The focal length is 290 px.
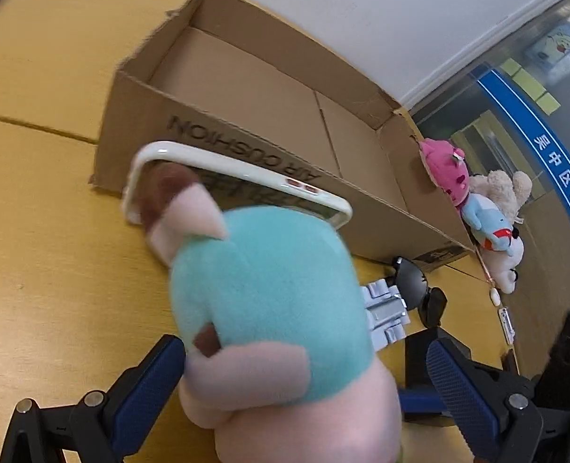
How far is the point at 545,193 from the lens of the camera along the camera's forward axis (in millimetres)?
634

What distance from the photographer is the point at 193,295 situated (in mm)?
114

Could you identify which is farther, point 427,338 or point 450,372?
point 427,338

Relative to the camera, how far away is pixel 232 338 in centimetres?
10.3

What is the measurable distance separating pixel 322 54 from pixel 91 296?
446 millimetres

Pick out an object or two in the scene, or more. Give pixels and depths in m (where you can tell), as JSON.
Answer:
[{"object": "open cardboard box", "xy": [233, 147], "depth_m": 0.156}, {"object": "grey-white packet", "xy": [386, 316], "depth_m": 0.257}, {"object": "pink plush", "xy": [445, 166], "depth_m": 0.576}, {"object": "plush toy", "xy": [266, 293], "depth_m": 0.107}, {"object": "wooden table", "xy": [21, 255]}]

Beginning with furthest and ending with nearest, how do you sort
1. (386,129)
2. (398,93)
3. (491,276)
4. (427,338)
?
(398,93) → (491,276) → (386,129) → (427,338)

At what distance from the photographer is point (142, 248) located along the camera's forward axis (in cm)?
16.8

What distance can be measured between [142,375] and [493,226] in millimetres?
746

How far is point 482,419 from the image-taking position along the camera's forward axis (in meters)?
0.05

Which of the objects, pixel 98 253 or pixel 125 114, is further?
pixel 98 253

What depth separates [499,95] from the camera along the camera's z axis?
0.80 m

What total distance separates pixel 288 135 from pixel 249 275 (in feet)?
0.84

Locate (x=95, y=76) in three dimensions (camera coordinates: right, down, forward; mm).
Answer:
(-181, -149, 201)

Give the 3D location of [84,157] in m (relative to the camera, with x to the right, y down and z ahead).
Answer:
(-0.145, -0.055, 0.167)

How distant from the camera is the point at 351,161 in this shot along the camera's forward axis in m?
0.40

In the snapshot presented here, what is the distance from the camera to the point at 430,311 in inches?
13.03

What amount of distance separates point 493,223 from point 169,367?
741mm
